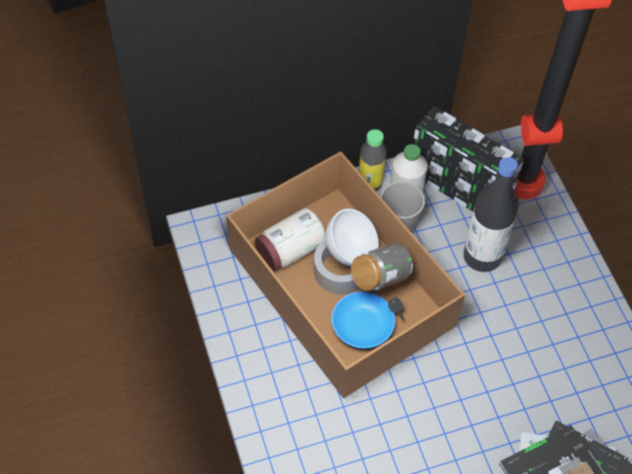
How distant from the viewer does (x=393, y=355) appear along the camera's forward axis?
6.445 ft

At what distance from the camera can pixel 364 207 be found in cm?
214.0

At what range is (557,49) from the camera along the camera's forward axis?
1866 millimetres

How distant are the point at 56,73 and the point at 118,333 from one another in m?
0.885

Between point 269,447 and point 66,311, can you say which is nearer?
point 269,447

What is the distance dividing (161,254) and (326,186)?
838 mm

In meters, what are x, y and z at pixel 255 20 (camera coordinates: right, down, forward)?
(-0.126, -0.452, 2.307)

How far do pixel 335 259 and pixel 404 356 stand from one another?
0.804 ft

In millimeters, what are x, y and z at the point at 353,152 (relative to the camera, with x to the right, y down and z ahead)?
(96, -216, 2826)

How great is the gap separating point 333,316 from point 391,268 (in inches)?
5.86

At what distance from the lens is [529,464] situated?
1.846 metres

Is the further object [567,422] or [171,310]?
[171,310]

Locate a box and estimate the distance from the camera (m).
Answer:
(459, 157), 2.091 m

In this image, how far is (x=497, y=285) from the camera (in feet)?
6.899

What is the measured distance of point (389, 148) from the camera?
2.863 m

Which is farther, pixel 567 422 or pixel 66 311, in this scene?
pixel 66 311

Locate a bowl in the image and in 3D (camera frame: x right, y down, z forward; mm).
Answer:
(350, 235), at (65, -2, 2084)

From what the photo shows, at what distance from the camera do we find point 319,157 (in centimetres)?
279.5

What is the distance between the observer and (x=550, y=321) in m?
2.064
